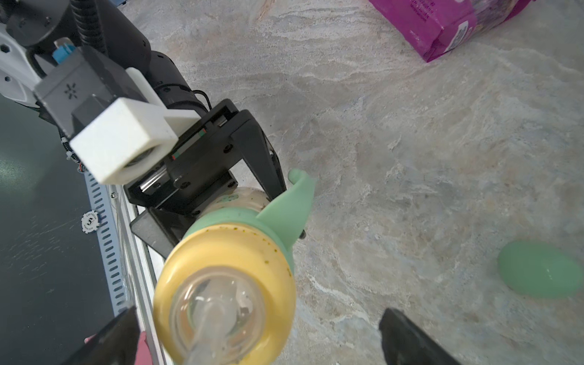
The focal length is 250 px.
Q: Quick one: depth of the mint-green dome cap?
A: The z-distance from the camera to the mint-green dome cap is 299 millimetres.
